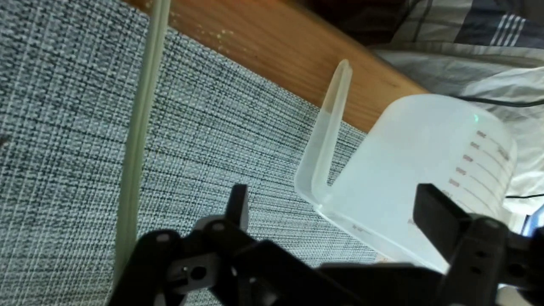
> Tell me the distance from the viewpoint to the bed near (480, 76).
Approximately 57.2 centimeters.
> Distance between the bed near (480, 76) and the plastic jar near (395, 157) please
About 48.1 centimeters apart.
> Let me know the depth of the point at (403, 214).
Estimated at 19.6 centimeters.
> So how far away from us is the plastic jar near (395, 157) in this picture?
22.0 centimeters.
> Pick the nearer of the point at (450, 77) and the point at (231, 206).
It's the point at (231, 206).
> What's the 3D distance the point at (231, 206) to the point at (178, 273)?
About 3.3 centimeters apart.
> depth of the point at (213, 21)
Roughly 16.8 centimeters from the viewpoint.
